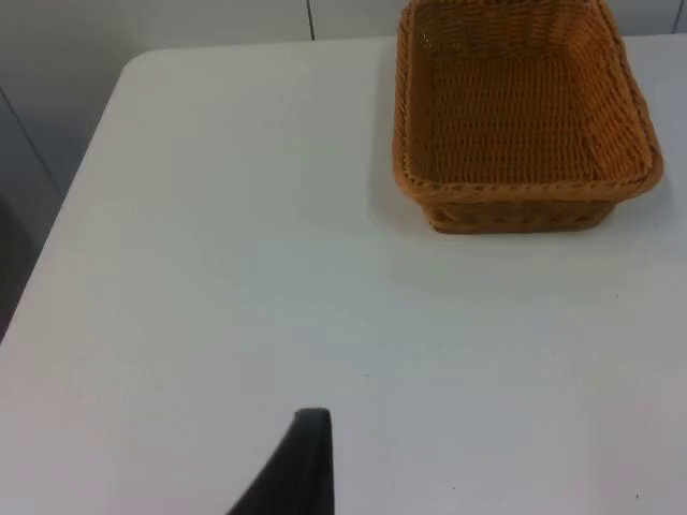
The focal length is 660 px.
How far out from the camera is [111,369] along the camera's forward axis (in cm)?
50.0

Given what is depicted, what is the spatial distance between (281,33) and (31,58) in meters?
0.322

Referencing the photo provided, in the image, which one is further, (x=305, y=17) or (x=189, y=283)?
(x=305, y=17)

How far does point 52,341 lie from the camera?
52.4 centimetres

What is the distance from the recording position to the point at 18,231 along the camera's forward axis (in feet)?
3.467

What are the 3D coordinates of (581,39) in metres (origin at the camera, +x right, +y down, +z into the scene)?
(0.235, -0.232, 0.669)

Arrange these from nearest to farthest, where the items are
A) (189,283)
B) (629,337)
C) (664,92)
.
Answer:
(629,337) → (189,283) → (664,92)

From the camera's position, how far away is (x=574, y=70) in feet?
2.226

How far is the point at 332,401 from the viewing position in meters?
0.465

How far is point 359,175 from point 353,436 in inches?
10.60

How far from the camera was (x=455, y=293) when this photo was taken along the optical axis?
518 mm

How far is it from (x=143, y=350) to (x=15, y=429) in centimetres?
10.1

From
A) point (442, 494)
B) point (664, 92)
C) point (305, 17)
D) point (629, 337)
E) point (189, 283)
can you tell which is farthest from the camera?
point (305, 17)

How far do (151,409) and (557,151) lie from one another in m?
0.414

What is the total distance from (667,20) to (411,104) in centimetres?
37.2

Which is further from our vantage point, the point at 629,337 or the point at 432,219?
the point at 432,219

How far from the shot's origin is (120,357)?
1.663 feet

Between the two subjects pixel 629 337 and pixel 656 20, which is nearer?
pixel 629 337

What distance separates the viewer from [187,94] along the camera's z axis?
0.743m

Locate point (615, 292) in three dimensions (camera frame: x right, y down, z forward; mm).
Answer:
(204, 17, 505)

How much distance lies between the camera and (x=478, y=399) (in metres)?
0.455

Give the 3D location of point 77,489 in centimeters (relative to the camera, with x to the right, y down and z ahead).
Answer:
(-17.8, 14.6, 43.9)

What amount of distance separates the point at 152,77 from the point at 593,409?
1.978 ft
